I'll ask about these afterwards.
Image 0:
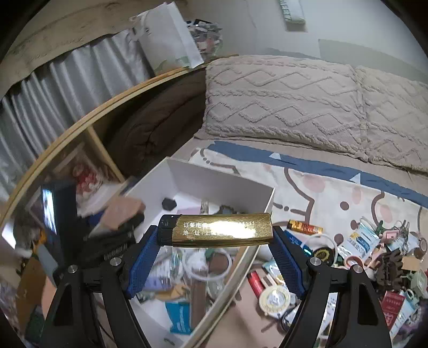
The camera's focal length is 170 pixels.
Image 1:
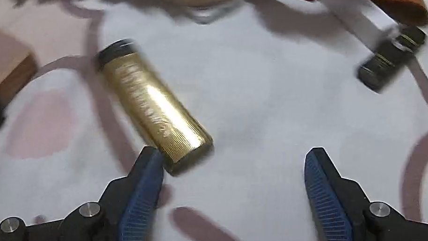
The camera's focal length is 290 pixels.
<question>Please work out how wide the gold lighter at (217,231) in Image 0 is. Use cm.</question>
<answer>2.2</answer>
